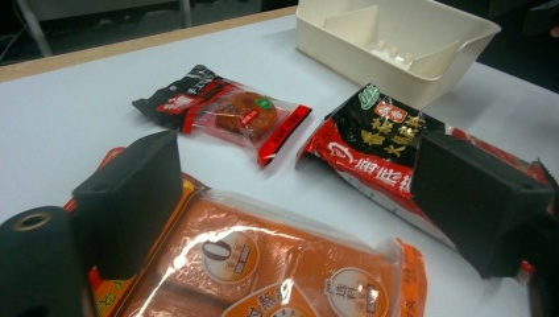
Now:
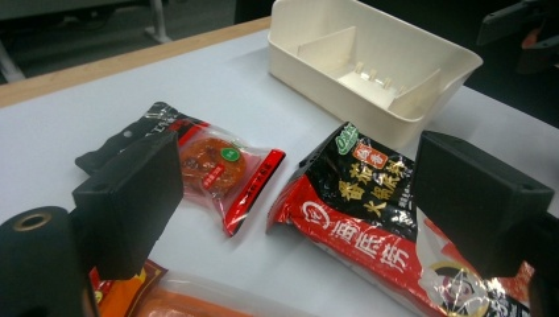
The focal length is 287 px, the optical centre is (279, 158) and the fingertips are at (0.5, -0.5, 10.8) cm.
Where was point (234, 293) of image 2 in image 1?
[268, 209]
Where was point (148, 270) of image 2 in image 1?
[195, 184]
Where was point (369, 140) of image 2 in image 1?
[390, 99]
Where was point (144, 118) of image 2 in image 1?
[186, 77]
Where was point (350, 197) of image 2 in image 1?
[371, 143]
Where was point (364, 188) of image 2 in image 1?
[385, 136]
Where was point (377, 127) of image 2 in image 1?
[398, 88]
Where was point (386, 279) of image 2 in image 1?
[404, 199]
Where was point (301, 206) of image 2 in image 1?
[327, 144]
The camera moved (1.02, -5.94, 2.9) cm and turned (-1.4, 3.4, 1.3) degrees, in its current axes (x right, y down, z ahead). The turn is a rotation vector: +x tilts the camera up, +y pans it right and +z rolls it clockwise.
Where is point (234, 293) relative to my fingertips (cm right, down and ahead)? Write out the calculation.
Match in image 1: (268, 209)
Lens distortion: small
With the camera's turn undone = (268, 209) rotated by (1.4, -3.4, -1.3) degrees = (252, 202)
Parallax in y = 202 - 293 = -91 px
Pixels from centre = 202 - 158 = 44 px
Depth = (focal length · move down - pixels from centre · move ahead) / parallax = (287 · (-5.94) - 44 · 2.9) / (-91) = (-1704.78 - 127.6) / (-91) = -1832.38 / (-91) = 20.1 cm
Right of the camera = (x - centre x) · depth / focal length = (234 - 279) · 20.1 / 287 = -3.2 cm
Down from the camera = (y - centre y) · depth / focal length = (293 - 158) · 20.1 / 287 = 9.5 cm
Offset = (right, down, depth) - fingertips = (-3.2, 9.5, 20.1) - (0.5, -0.5, 10.8) = (-3.7, 10.0, 9.3) cm
Would the fingertips close on that exact spot? no
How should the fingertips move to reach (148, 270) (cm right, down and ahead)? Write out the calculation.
Match in image 1: (195, 184)
Lens distortion: small
With the camera's turn undone = (195, 184) rotated by (1.4, -3.4, -1.3) degrees = (177, 180)
Parallax in y = 180 - 270 = -90 px
Pixels from centre = 180 - 158 = 22 px
Depth = (focal length · move down - pixels from centre · move ahead) / parallax = (287 · (-5.94) - 22 · 2.9) / (-90) = (-1704.78 - 63.8) / (-90) = -1768.58 / (-90) = 19.7 cm
Right of the camera = (x - centre x) · depth / focal length = (148 - 279) · 19.7 / 287 = -9.0 cm
Down from the camera = (y - centre y) · depth / focal length = (270 - 158) · 19.7 / 287 = 7.7 cm
Offset = (right, down, depth) - fingertips = (-9.0, 7.7, 19.7) - (0.5, -0.5, 10.8) = (-9.5, 8.2, 8.9) cm
Would the fingertips close on that exact spot? no
